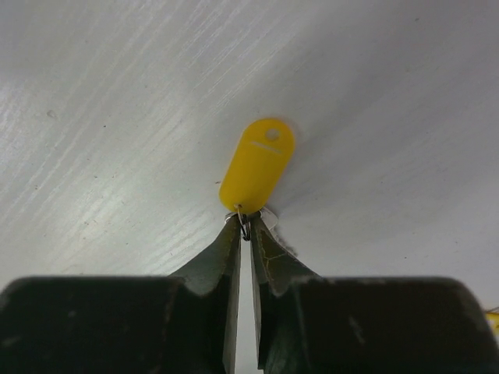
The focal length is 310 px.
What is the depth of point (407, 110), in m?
0.12
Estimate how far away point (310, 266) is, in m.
0.18
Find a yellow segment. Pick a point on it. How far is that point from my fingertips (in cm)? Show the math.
Where the fingertips would meet: at (245, 222), depth ≈ 14.9 cm
Yellow segment: at (266, 147), depth ≈ 12.3 cm
Ahead = object depth - fingertip depth = 12.3 - 14.9 = -2.6 cm
Right of the fingertips ≈ 0.9 cm
Down from the fingertips ≈ -3.3 cm
Straight-line distance = √(ahead² + right² + down²) = √((-2.6)² + 0.9² + (-3.3)²) = 4.3 cm
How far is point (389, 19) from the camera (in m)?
0.10
